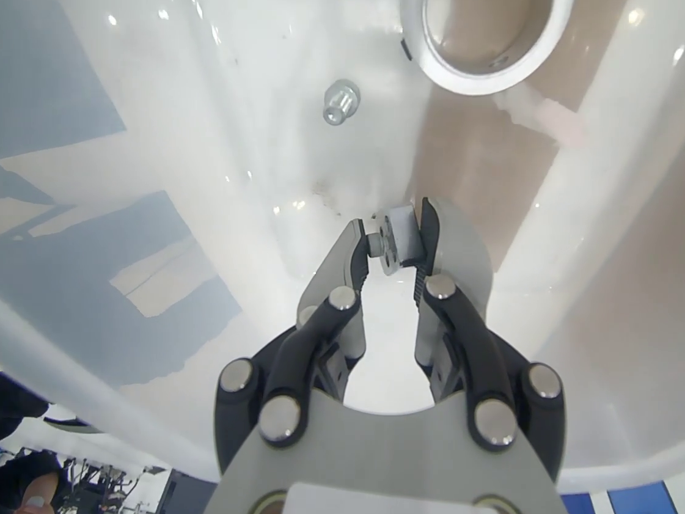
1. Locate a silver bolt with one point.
[341, 100]
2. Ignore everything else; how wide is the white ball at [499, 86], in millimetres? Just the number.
not visible
